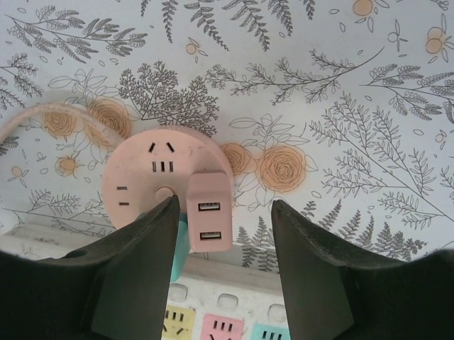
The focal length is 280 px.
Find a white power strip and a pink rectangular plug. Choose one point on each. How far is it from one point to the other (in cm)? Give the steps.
White power strip: pixel (218, 294), depth ≈ 22.5 cm
Pink rectangular plug: pixel (208, 197), depth ≈ 15.8 cm
Difference in the image plane ≈ 8.5 cm
Depth difference = 22.5 - 15.8 = 6.7 cm
Straight-line distance = sqrt(difference in the image plane^2 + depth difference^2) = sqrt(8.5^2 + 6.7^2) = 10.8 cm
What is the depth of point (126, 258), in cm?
7.3
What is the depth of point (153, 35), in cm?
21.0
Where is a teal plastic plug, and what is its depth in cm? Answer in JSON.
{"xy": [181, 247], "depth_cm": 17.6}
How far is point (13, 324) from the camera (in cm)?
4.0
